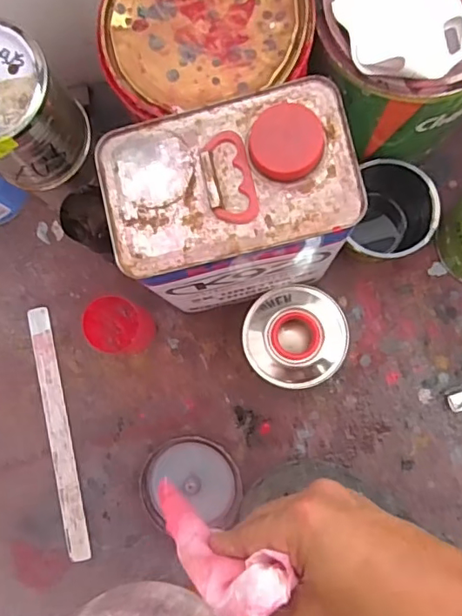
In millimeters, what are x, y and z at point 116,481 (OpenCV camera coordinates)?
(-129, 195, 593)

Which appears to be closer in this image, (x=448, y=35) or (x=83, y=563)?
(x=448, y=35)

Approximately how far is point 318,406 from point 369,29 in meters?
0.35

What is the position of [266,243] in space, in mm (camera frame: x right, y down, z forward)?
(23, -42, 358)

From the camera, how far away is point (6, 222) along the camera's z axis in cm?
62.5

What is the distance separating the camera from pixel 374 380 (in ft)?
1.92

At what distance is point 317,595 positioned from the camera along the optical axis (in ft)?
0.92

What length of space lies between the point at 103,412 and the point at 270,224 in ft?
1.12

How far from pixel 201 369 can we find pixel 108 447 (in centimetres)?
13.7

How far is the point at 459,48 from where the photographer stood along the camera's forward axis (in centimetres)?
43.1

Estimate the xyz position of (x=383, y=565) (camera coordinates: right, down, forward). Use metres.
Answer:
(0.074, 0.126, 0.266)

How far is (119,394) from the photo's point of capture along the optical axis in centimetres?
60.1

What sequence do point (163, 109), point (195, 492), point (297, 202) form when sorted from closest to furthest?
1. point (297, 202)
2. point (163, 109)
3. point (195, 492)

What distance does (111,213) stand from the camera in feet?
1.21

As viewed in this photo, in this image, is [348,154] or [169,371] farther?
[169,371]

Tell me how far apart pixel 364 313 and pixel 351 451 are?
148 millimetres

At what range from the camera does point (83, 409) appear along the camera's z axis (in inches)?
23.62

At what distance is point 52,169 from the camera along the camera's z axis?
0.49 m

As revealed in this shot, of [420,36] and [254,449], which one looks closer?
[420,36]

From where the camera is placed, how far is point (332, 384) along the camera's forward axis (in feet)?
1.92

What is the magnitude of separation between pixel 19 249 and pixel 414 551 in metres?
0.53

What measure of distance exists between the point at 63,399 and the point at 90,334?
0.441ft

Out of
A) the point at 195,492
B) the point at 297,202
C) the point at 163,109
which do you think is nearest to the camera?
the point at 297,202
